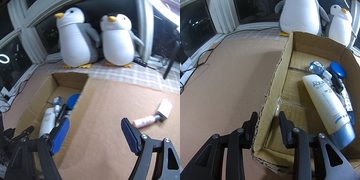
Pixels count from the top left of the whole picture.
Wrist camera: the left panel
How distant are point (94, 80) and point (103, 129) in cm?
17.1

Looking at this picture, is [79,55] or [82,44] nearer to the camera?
[82,44]

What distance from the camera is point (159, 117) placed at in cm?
14.7

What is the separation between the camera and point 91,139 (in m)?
0.177

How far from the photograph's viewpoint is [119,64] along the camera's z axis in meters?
0.309

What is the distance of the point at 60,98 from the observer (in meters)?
0.256

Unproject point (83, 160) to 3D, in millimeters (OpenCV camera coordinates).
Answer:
(-19, 162, 146)

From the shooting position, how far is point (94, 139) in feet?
0.577

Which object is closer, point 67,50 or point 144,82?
point 144,82

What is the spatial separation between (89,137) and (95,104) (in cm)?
9.6

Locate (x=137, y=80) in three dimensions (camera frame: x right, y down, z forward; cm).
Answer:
(16.0, -3.4, 25.9)

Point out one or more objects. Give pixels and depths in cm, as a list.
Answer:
- small white carton (164,110): 14.7 cm
- checked cloth (122,72): 30.0 cm
- pink tube (145,121): 15.1 cm

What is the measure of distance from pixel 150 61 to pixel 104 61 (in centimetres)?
21.9

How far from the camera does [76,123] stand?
0.185m

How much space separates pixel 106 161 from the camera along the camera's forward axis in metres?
0.135

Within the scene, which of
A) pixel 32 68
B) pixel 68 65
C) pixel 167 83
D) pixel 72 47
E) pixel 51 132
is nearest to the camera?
pixel 51 132

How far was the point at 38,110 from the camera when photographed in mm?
256

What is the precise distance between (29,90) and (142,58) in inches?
23.29
